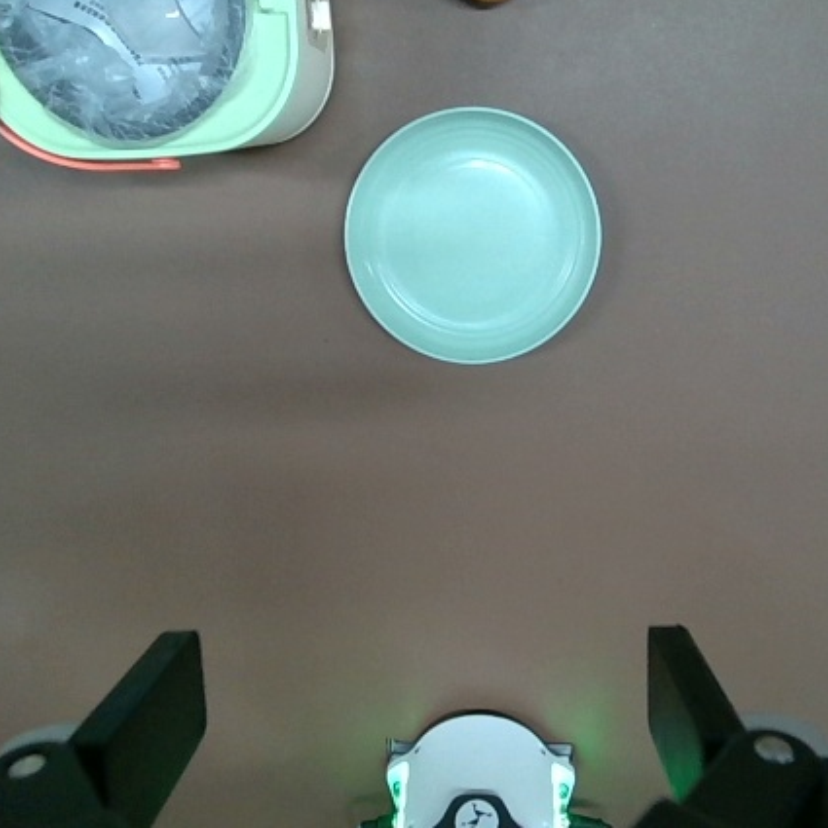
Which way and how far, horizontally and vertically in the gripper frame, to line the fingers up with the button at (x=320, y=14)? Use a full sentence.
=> To center the button at (x=320, y=14) on the tool axis, the gripper moves 9.2 cm left and 22.9 cm up.
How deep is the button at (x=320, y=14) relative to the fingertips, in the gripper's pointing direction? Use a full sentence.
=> The gripper's remaining advance to be level with the button at (x=320, y=14) is 34.6 cm.
